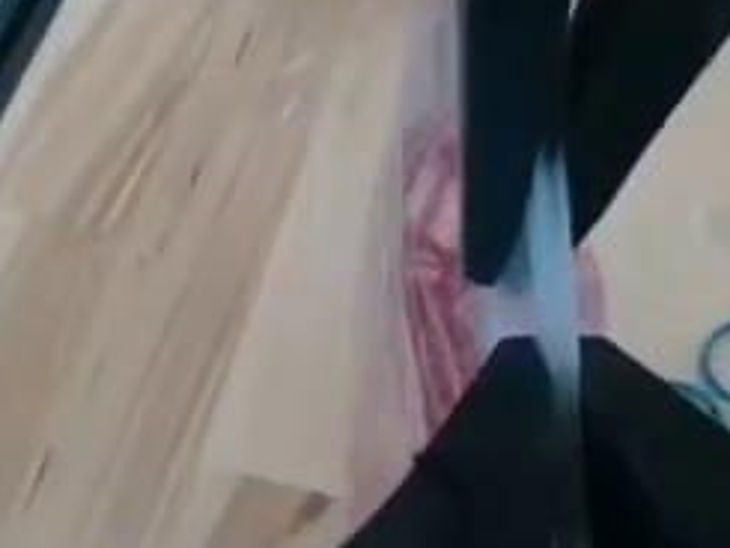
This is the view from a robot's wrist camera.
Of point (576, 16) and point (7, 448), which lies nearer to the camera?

point (576, 16)

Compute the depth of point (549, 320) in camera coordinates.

10.3 centimetres

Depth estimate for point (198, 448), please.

27.9 centimetres

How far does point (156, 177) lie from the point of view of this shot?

31.4 centimetres

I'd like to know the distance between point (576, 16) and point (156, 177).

22.3 centimetres

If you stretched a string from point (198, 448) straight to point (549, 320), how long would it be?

19.3 centimetres

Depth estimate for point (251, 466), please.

27.7 centimetres

